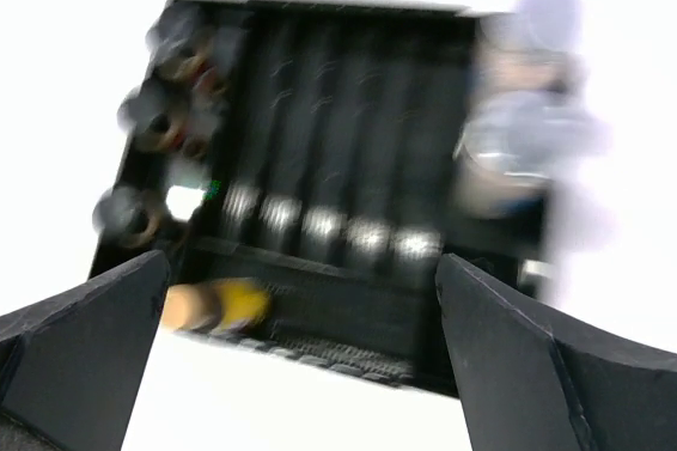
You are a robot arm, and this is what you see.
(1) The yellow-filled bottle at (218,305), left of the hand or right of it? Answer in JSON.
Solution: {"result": "left"}
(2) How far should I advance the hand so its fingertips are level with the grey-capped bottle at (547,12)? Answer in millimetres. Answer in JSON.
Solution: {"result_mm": 201}
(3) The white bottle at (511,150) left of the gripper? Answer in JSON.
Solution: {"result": false}
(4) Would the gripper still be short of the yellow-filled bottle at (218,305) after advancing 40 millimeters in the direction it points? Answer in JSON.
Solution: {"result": true}
